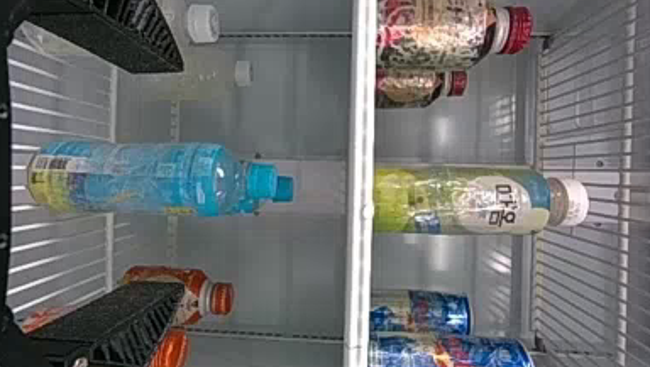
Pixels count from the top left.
Can you tell how far point 239,142 is from the camera (mm)?
=> approximately 598 millimeters
Can you tell how far point 219,335 is from the camera (mm)?
=> approximately 566 millimeters
Can you tell how far point 105,266 is from the camera (mm)?
=> approximately 416 millimeters
Can you tell how far point 364,178 is from the camera (mm)?
=> approximately 240 millimeters
Can you tell how far point 418,298 is from the camera (mm)?
=> approximately 430 millimeters
